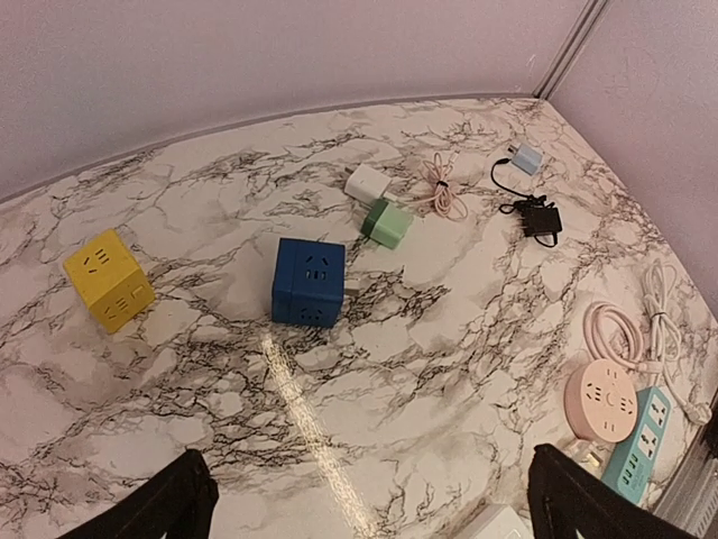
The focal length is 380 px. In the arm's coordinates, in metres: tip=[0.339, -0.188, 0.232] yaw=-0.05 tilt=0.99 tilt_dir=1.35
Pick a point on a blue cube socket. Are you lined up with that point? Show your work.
Blue cube socket: pixel (307, 289)
Where the gripper would land if it went straight down: (304, 479)
Gap right in the picture ~ -0.009 m
Gap up in the picture ~ 0.149 m
Picture right, in the arm's axes = (cos(yaw), sin(yaw)) = (cos(-0.05), sin(-0.05)) = (0.999, -0.050)
Picture up, in the arm's axes = (-sin(yaw), cos(yaw)) = (0.050, 0.999)
Move = gap right * picture right + gap up * picture up = -0.009 * (0.999, -0.050) + 0.149 * (0.050, 0.999) = (-0.002, 0.149) m
New position = tip + move = (0.339, -0.188) + (-0.002, 0.149) = (0.337, -0.039) m
Length of the move = sqrt((-0.002)**2 + 0.149**2) = 0.149 m
Lined up (within 0.02 m)? 0.149 >= 0.02, so no
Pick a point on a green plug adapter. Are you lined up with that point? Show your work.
Green plug adapter: pixel (387, 224)
Where the gripper would land if it went straight down: (304, 479)
Gap right in the picture ~ 0.072 m
Gap up in the picture ~ 0.256 m
Picture right, in the arm's axes = (cos(yaw), sin(yaw)) = (cos(-0.05), sin(-0.05)) = (0.999, -0.050)
Picture up, in the arm's axes = (-sin(yaw), cos(yaw)) = (0.050, 0.999)
Move = gap right * picture right + gap up * picture up = 0.072 * (0.999, -0.050) + 0.256 * (0.050, 0.999) = (0.085, 0.252) m
New position = tip + move = (0.339, -0.188) + (0.085, 0.252) = (0.424, 0.064) m
Length of the move = sqrt(0.085**2 + 0.252**2) = 0.266 m
Lined up (within 0.02 m)? 0.266 >= 0.02, so no
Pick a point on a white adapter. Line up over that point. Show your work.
White adapter: pixel (367, 184)
Where the gripper would land if it went straight down: (304, 479)
Gap right in the picture ~ 0.051 m
Gap up in the picture ~ 0.310 m
Picture right, in the arm's axes = (cos(yaw), sin(yaw)) = (cos(-0.05), sin(-0.05)) = (0.999, -0.050)
Picture up, in the arm's axes = (-sin(yaw), cos(yaw)) = (0.050, 0.999)
Move = gap right * picture right + gap up * picture up = 0.051 * (0.999, -0.050) + 0.310 * (0.050, 0.999) = (0.066, 0.307) m
New position = tip + move = (0.339, -0.188) + (0.066, 0.307) = (0.405, 0.119) m
Length of the move = sqrt(0.066**2 + 0.307**2) = 0.314 m
Already lined up (within 0.02 m)? 0.314 >= 0.02, so no
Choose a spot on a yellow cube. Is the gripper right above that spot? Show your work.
Yellow cube: pixel (103, 270)
Where the gripper would land if it went straight down: (304, 479)
Gap right in the picture ~ -0.188 m
Gap up in the picture ~ 0.145 m
Picture right, in the arm's axes = (cos(yaw), sin(yaw)) = (cos(-0.05), sin(-0.05)) = (0.999, -0.050)
Picture up, in the arm's axes = (-sin(yaw), cos(yaw)) = (0.050, 0.999)
Move = gap right * picture right + gap up * picture up = -0.188 * (0.999, -0.050) + 0.145 * (0.050, 0.999) = (-0.181, 0.154) m
New position = tip + move = (0.339, -0.188) + (-0.181, 0.154) = (0.158, -0.034) m
Length of the move = sqrt((-0.181)**2 + 0.154**2) = 0.238 m
Lined up (within 0.02 m)? 0.238 >= 0.02, so no
